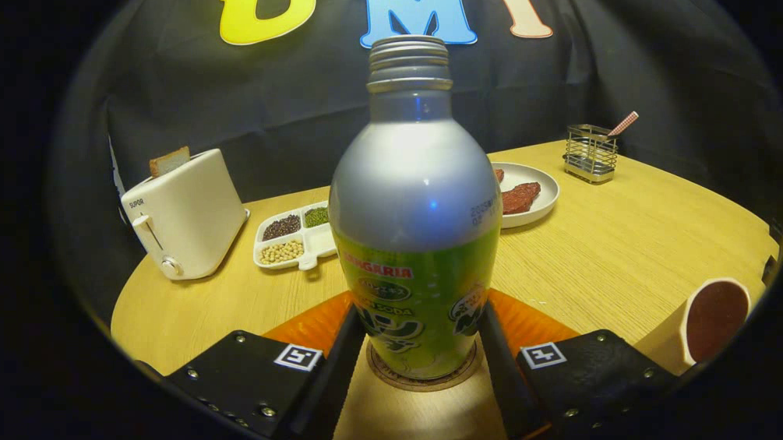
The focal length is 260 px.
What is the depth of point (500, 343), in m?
0.082
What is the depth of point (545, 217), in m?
0.308
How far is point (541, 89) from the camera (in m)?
0.685
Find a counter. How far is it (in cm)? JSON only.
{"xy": [618, 250], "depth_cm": 21.9}
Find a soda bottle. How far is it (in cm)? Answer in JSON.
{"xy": [415, 211], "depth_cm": 7.2}
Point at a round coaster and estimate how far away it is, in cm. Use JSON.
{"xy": [423, 376], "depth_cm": 11.9}
